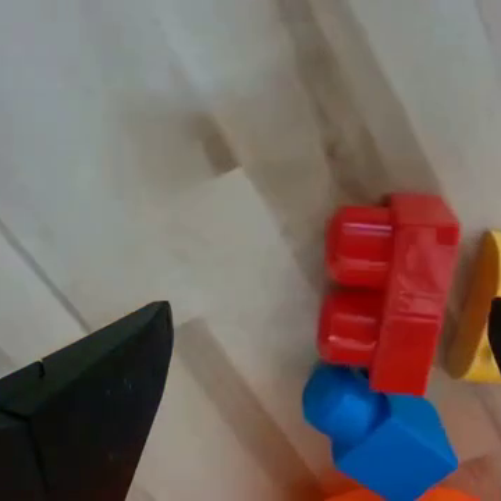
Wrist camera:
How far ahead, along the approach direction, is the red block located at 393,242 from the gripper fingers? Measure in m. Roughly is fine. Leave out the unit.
0.04
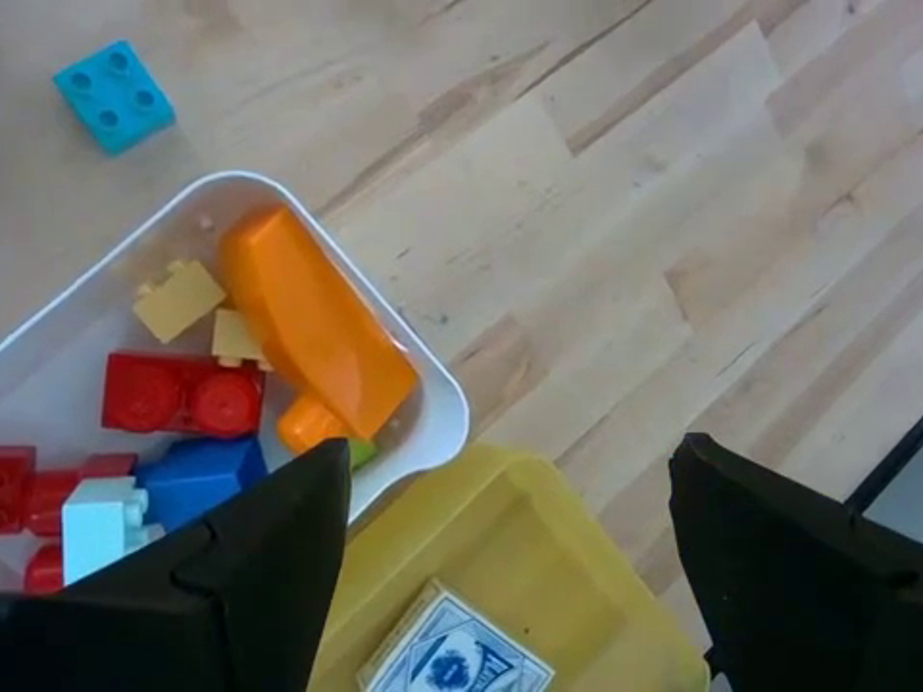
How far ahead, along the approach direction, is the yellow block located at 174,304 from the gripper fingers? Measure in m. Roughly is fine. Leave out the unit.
0.14
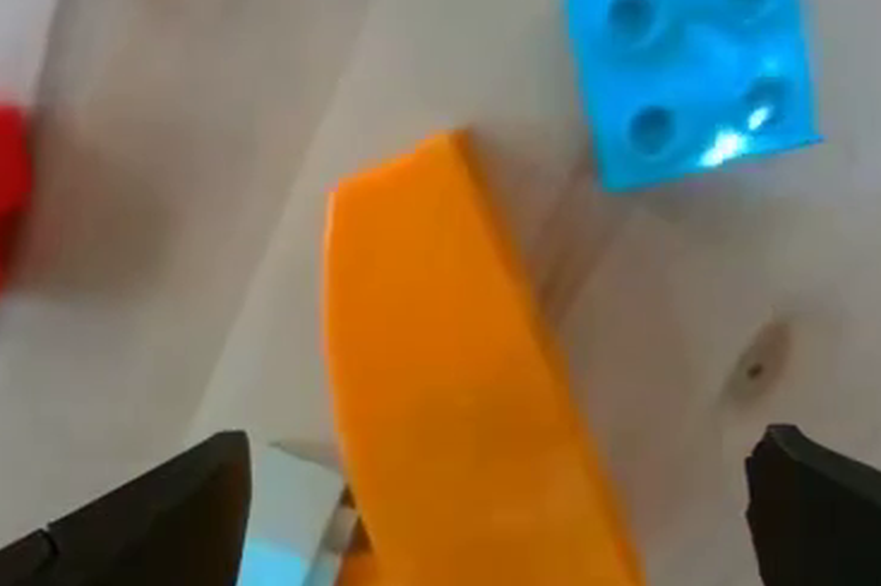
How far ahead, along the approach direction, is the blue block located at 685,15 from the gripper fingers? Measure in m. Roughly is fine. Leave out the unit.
0.02
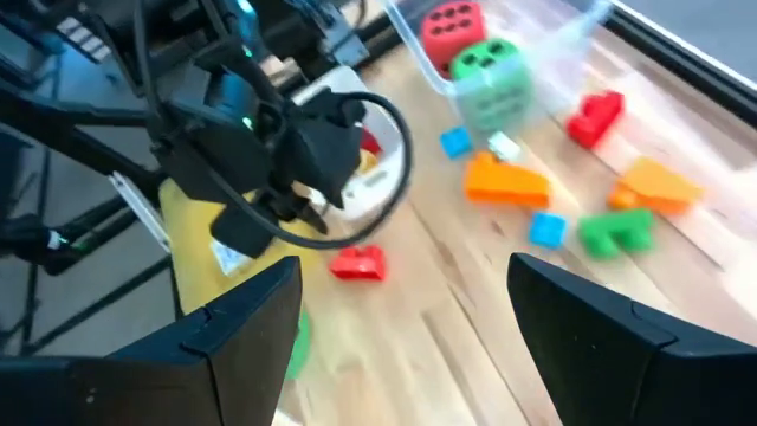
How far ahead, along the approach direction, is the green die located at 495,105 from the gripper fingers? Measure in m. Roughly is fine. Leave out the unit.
0.34
